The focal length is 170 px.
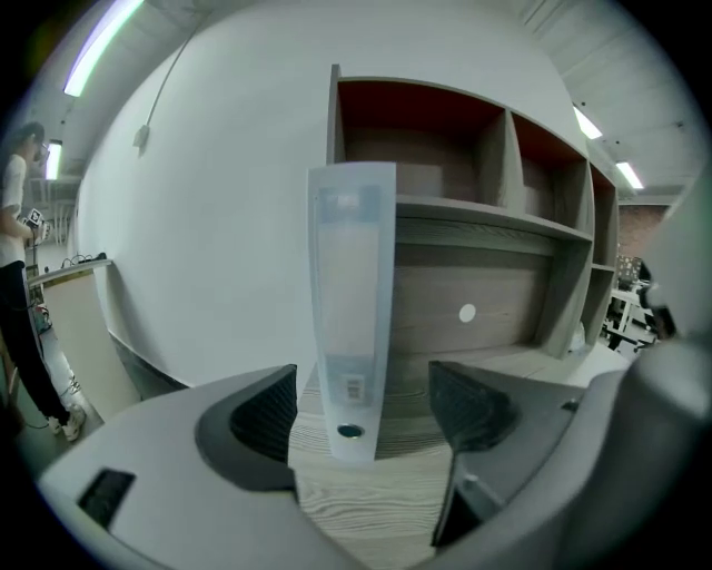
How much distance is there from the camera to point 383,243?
0.335 ft

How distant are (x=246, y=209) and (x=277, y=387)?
449 millimetres

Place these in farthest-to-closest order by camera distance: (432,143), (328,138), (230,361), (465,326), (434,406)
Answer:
(230,361), (465,326), (432,143), (328,138), (434,406)

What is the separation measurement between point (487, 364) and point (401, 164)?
0.53 metres

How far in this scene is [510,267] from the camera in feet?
1.16

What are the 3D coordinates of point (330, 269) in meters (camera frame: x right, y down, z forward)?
(-0.018, -0.010, 0.110)

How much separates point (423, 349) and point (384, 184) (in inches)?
16.84

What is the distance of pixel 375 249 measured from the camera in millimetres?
104

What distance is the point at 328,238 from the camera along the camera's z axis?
0.10 metres

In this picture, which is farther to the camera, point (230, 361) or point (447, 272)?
point (230, 361)

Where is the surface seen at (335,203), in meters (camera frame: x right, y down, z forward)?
(-0.014, -0.051, 0.099)

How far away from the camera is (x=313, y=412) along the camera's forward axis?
249 mm

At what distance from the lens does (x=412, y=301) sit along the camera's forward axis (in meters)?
0.39

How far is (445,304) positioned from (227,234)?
0.59 meters

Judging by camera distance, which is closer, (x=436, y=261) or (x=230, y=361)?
(x=436, y=261)

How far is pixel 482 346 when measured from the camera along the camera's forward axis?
40.7 centimetres

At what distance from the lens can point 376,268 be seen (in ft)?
0.35
